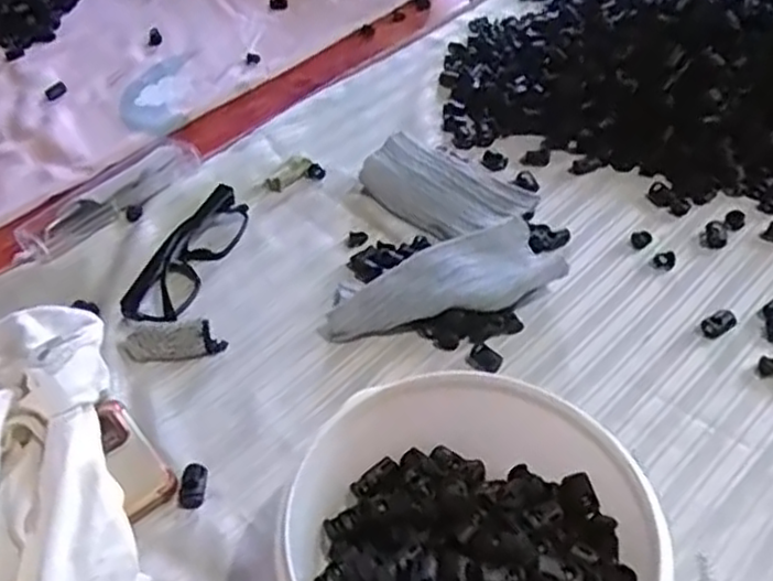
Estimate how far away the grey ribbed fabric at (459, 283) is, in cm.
50.0
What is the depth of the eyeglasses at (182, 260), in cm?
56.3
